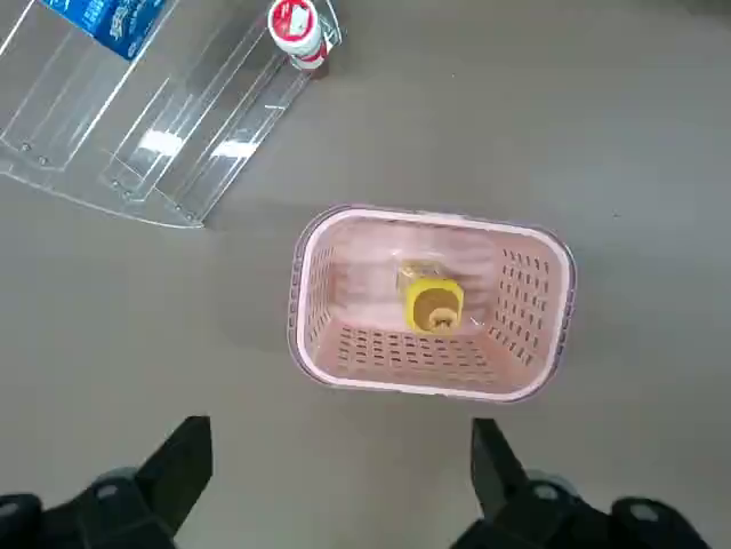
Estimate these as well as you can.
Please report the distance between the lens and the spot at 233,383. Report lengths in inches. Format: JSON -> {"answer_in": 26.3}
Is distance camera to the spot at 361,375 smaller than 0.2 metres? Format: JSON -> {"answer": false}
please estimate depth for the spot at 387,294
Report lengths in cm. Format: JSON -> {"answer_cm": 64.3}
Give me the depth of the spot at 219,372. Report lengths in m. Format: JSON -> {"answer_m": 0.666}
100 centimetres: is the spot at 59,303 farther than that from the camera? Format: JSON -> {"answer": false}
